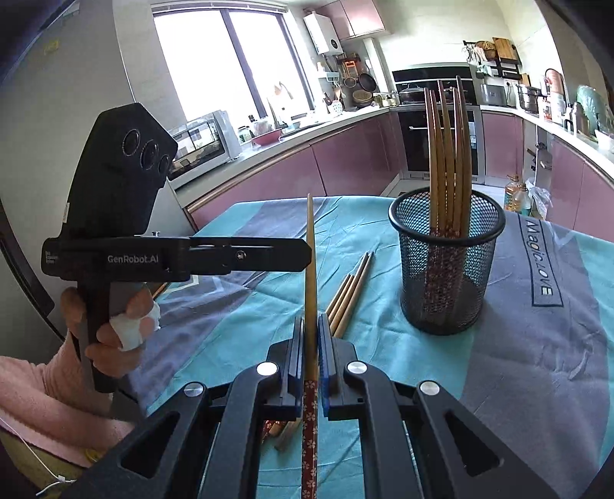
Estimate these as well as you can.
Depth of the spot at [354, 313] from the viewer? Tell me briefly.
The spot at [354, 313] is at a depth of 8.7 in.
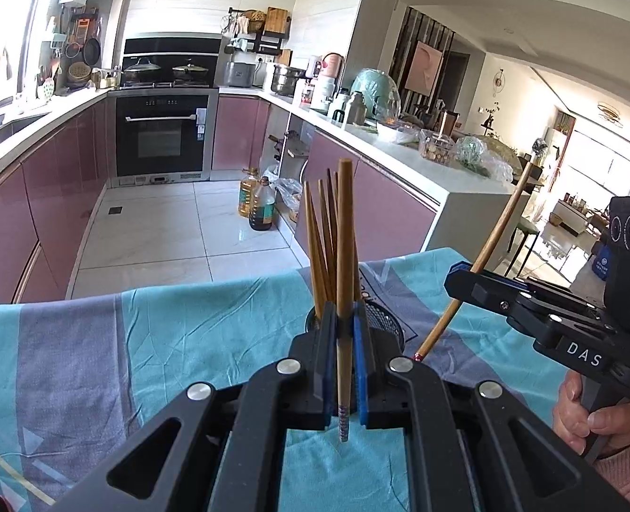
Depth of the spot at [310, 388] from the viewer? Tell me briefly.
The spot at [310, 388] is at a depth of 3.1 in.
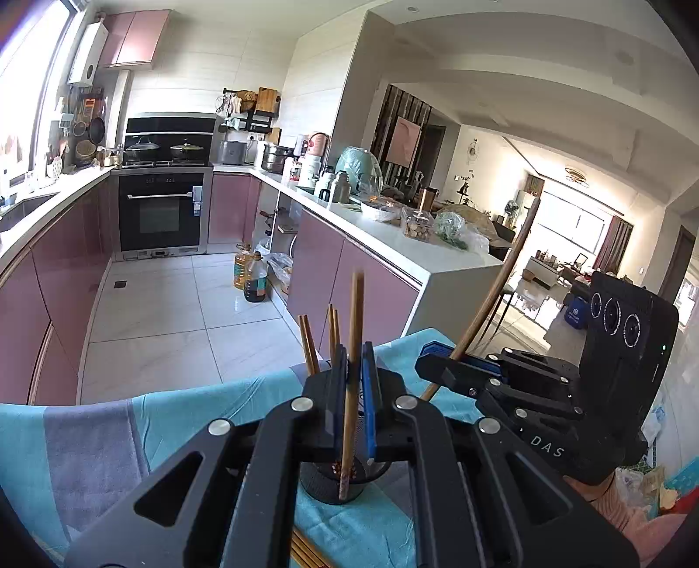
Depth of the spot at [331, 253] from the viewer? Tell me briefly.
The spot at [331, 253] is at a depth of 45.0 in.
